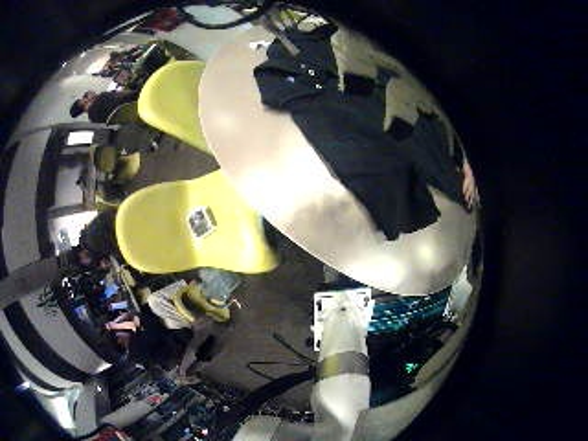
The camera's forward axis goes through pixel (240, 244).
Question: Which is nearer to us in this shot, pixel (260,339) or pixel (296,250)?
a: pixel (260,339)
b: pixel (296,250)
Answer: b

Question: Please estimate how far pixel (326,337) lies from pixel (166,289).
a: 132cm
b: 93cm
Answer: a

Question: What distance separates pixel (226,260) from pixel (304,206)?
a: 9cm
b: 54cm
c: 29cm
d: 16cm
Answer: b

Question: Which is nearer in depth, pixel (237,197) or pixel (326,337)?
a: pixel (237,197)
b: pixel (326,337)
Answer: b

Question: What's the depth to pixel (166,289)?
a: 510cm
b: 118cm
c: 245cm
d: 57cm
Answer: b

